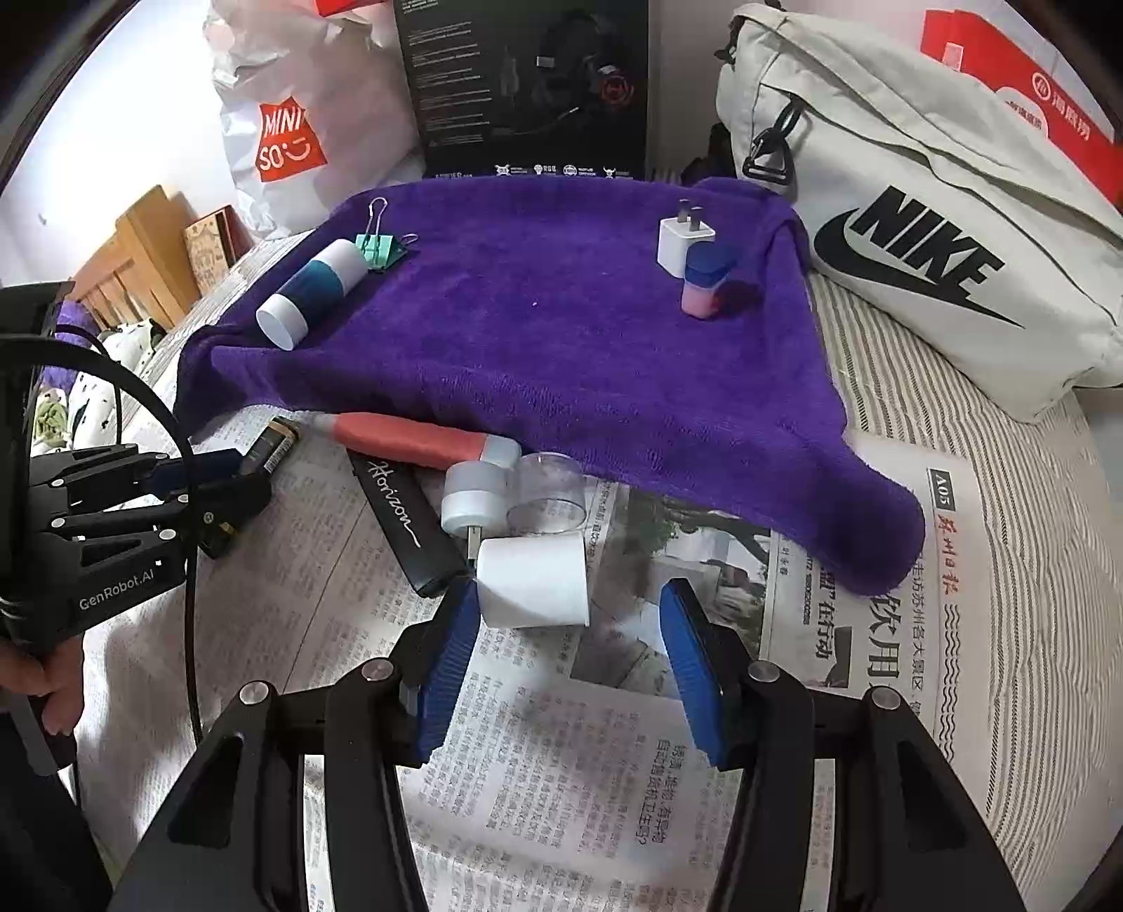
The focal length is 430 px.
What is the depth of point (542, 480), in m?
0.144
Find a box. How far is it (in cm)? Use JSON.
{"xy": [274, 443], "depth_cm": 17.2}
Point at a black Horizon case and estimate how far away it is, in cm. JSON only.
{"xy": [404, 520], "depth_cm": 14.6}
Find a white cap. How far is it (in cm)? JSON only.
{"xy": [537, 579], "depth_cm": 11.7}
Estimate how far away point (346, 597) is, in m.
0.141
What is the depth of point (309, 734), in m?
0.061
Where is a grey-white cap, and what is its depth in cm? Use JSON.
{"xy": [474, 499], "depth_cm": 13.7}
